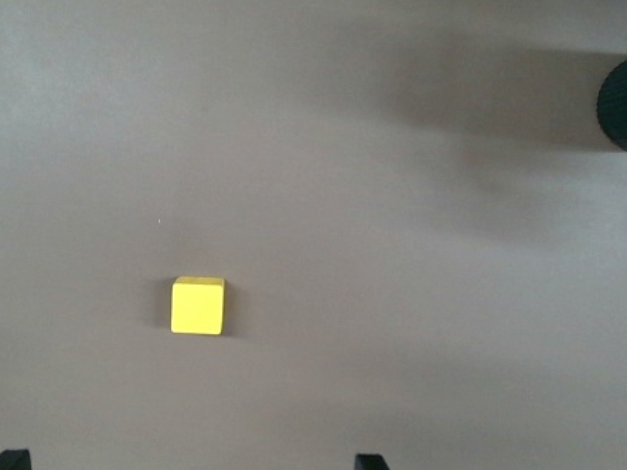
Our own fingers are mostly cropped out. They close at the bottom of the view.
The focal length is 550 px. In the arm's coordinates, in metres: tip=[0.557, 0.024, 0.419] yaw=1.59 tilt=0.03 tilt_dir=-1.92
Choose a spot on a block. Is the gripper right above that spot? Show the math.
Block: at (198, 306)
Spot straight below the gripper: (230, 281)
Gap right in the image ≈ -0.030 m
Gap up in the image ≈ -0.017 m
Image right, in the arm's axes = (cos(yaw), sin(yaw)) = (cos(1.59), sin(1.59)) = (-0.019, 1.000)
Image up, in the arm's axes = (-sin(yaw), cos(yaw)) = (-1.000, -0.019)
Move = gap right × image right + gap up × image up = -0.030 × (-0.019, 1.000) + (-0.017) × (-1.000, -0.019) = (0.018, -0.030) m
New position = tip + move = (0.557, 0.024) + (0.018, -0.030) = (0.575, -0.006) m
Distance to move = √(0.018² + (-0.030)²) = 0.035 m
Lined up (within 0.02 m)? 0.035 ≥ 0.02, so no
